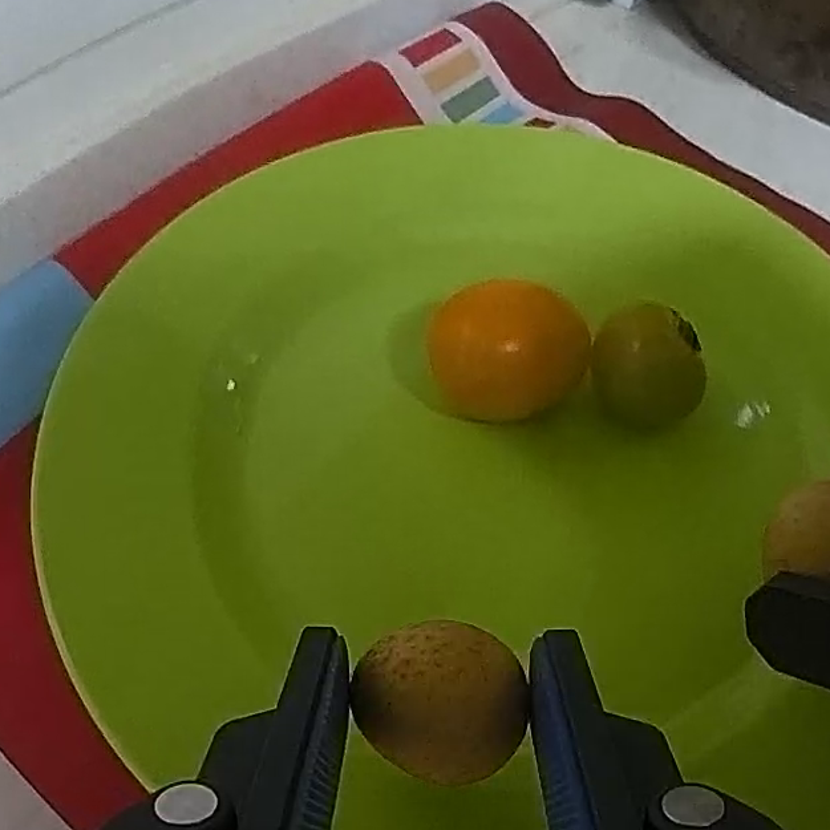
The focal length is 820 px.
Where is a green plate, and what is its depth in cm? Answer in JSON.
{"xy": [210, 555], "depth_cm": 16.0}
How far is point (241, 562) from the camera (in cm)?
16.2
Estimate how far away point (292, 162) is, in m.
0.22
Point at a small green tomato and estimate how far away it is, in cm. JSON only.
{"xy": [648, 365], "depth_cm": 17.8}
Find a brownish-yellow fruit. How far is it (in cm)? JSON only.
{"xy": [442, 697], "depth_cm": 11.0}
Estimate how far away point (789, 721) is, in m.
0.15
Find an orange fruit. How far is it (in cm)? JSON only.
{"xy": [505, 349], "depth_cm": 17.7}
